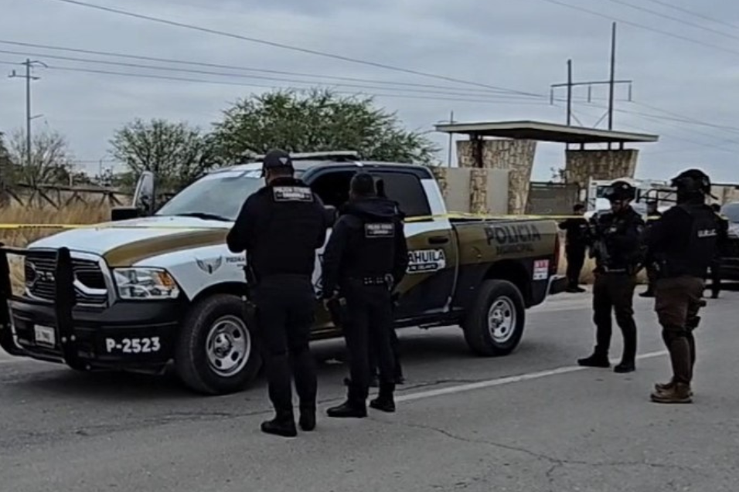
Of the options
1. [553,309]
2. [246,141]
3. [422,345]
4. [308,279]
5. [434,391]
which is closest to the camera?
[308,279]

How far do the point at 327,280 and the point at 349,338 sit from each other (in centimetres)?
46

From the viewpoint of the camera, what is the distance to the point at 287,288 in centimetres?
688

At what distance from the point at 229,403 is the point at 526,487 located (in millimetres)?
2834

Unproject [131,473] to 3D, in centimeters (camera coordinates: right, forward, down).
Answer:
(-134, 601, 129)

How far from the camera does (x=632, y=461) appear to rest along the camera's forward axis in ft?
21.5

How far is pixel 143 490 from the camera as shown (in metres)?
5.69

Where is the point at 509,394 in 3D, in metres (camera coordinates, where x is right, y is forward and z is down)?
(1.15, 8.74, 1.22)

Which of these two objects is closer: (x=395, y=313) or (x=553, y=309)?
(x=395, y=313)

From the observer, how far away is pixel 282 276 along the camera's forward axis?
22.6 feet

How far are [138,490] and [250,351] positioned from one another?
280 centimetres

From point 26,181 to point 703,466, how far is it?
126ft

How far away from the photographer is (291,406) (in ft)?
22.9

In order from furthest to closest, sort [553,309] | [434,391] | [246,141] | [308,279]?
[246,141], [553,309], [434,391], [308,279]

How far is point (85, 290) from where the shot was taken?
8020mm

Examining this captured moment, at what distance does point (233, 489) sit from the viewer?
5.75 metres

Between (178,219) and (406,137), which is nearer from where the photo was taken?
(178,219)

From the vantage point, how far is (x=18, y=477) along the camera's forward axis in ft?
19.3

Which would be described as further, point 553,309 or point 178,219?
point 553,309

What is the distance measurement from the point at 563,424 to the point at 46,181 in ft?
134

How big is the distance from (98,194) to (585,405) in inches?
1067

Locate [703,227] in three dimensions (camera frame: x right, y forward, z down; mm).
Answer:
(2644, 8415, -147)

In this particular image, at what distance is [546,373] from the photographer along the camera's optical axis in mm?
9862
